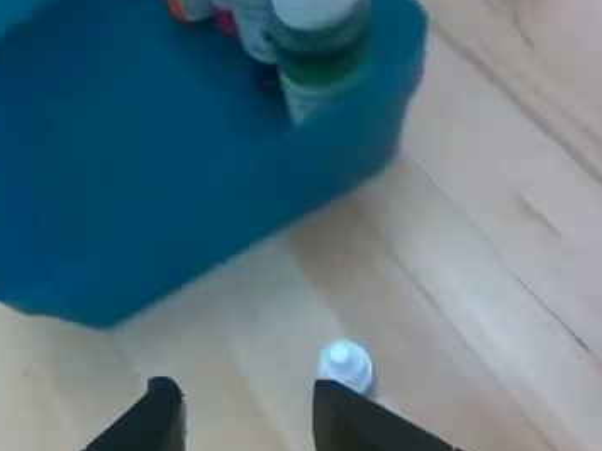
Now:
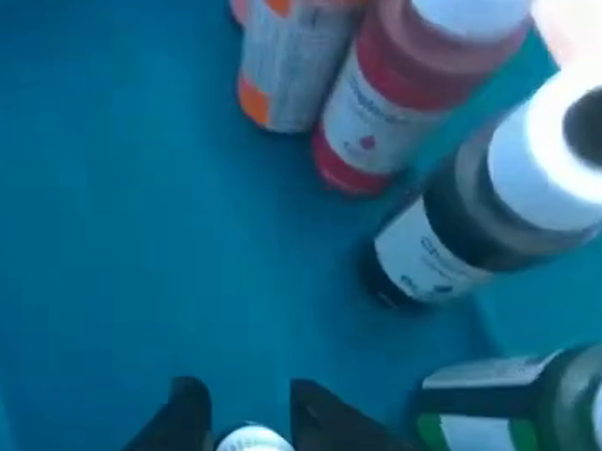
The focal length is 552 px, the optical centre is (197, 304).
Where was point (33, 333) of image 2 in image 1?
[62, 175]
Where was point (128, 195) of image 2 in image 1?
[113, 87]
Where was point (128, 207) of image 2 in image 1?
[113, 93]
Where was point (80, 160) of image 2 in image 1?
[85, 77]
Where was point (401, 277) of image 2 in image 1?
[255, 49]
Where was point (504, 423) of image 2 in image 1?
[280, 66]
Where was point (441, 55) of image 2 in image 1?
out of view
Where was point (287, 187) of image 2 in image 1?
[208, 50]
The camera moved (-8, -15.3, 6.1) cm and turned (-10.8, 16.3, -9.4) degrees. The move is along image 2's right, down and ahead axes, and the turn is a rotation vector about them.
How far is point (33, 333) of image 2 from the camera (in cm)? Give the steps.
Same point in image 1: (62, 175)
Lens distortion: small
Corrected for the turn = (62, 175) rotated by (10.8, -16.3, 9.4) degrees = (-101, -5)
Shift in y = -5 − 333 = -338 px
Pixels from centre = -5 − 304 = -309 px
Depth = (focal length × move down − pixels from centre × move ahead) ÷ shift = (552 × (-15.3) − (-309) × 6.1) ÷ (-338) = (-8445.6 − (-1884.9)) ÷ (-338) = -6560.7 ÷ (-338) = 19.4 cm
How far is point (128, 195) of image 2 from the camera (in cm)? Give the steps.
Same point in image 1: (113, 87)
Lens distortion: small
Corrected for the turn = (113, 87) rotated by (10.8, -16.3, 9.4) degrees = (-23, -98)
Shift in y = -98 − 195 = -293 px
Pixels from centre = -98 − 304 = -402 px
Depth = (focal length × move down − pixels from centre × move ahead) ÷ shift = (552 × (-15.3) − (-402) × 6.1) ÷ (-293) = (-8445.6 − (-2452.2)) ÷ (-293) = -5993.4 ÷ (-293) = 20.5 cm
